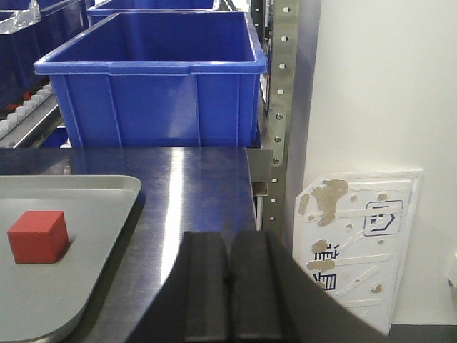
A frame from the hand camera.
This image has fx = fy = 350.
> Find the offset of the grey tray from the fingertip point, expressed in the gripper frame.
A. left: 15.2 cm, down: 14.3 cm, forward: 13.6 cm B. left: 15.2 cm, up: 14.3 cm, forward: 13.6 cm C. right: 15.2 cm, down: 14.3 cm, forward: 13.6 cm D. right: 15.2 cm, up: 14.3 cm, forward: 13.6 cm
A. left: 15.2 cm, down: 14.3 cm, forward: 13.6 cm
> How far must I push the gripper forward so the fingertips line up with the red block?
A. 80.0 cm B. 17.4 cm C. 37.4 cm
B. 17.4 cm
> State whether the red block appears left or right of the gripper.
A. right B. left
B. left
